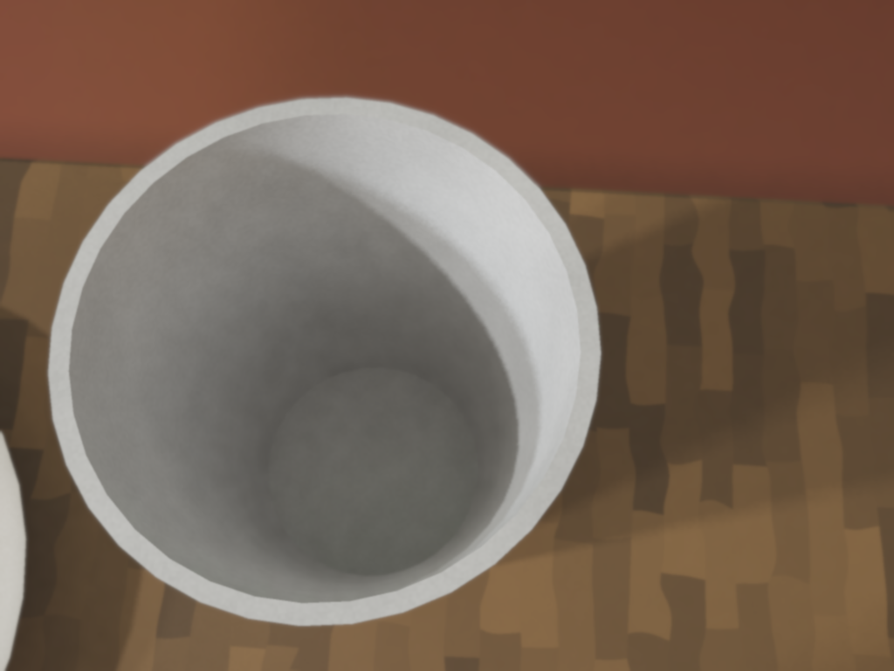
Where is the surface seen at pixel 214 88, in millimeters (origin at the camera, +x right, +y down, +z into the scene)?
(-232, -246, 1038)

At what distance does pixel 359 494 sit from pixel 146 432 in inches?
3.27

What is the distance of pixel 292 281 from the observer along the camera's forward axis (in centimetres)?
21.4

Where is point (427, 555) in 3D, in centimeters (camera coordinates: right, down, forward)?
(-0.5, 5.3, 25.0)

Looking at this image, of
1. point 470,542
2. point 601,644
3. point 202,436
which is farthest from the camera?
point 601,644

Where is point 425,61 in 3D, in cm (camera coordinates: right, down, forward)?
(-2.2, -27.6, 104.7)

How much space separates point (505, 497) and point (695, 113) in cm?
91.1

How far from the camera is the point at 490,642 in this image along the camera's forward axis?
9.74 inches

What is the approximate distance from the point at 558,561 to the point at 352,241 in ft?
0.33

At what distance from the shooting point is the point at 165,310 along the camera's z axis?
0.19 metres

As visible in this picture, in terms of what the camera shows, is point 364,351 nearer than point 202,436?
No

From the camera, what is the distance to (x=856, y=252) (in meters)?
0.28

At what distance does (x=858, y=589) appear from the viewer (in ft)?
0.82

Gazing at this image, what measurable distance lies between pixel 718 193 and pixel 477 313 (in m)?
0.84

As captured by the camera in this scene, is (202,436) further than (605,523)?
No

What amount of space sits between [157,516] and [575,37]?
969mm

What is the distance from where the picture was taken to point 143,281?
0.17 meters

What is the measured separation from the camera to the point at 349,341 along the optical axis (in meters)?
0.25

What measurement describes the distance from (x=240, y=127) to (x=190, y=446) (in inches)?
2.66

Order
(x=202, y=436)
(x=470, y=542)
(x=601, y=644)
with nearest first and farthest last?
(x=470, y=542) < (x=202, y=436) < (x=601, y=644)

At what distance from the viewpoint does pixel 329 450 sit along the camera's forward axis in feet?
0.84

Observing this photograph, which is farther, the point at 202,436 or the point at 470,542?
the point at 202,436

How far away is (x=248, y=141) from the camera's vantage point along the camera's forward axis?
0.17m
